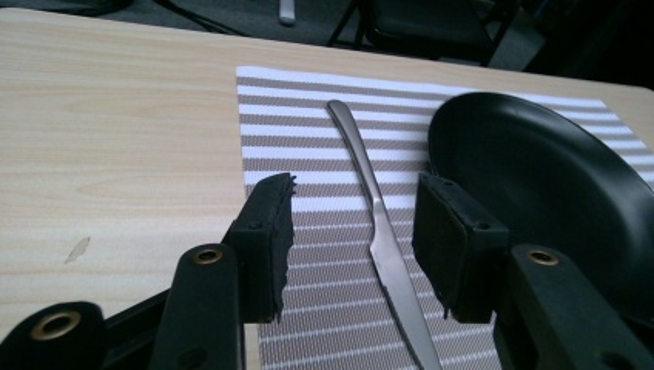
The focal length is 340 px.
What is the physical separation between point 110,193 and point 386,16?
0.872m

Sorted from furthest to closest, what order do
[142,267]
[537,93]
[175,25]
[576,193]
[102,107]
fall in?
1. [175,25]
2. [537,93]
3. [576,193]
4. [102,107]
5. [142,267]

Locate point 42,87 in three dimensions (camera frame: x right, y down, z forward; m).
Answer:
(-0.199, -0.069, 0.232)

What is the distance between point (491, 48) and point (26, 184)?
107.6cm

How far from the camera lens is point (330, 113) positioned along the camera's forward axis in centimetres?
28.4

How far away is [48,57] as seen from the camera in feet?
0.814

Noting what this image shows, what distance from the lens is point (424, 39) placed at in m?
0.905

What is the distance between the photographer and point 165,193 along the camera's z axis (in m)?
0.206

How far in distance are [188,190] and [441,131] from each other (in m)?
0.198

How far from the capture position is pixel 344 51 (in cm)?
34.8

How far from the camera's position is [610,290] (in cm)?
22.6

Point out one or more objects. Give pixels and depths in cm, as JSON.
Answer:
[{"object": "plate", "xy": [556, 178], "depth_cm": 29.5}, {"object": "knife", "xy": [378, 232], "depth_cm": 22.6}]

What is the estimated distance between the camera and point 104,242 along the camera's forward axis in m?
0.181

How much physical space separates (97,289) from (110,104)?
13.6cm

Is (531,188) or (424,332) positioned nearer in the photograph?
(424,332)

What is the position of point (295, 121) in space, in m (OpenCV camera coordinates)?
(-0.026, -0.052, 0.270)

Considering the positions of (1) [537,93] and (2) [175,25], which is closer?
(1) [537,93]

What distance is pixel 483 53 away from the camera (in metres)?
0.963
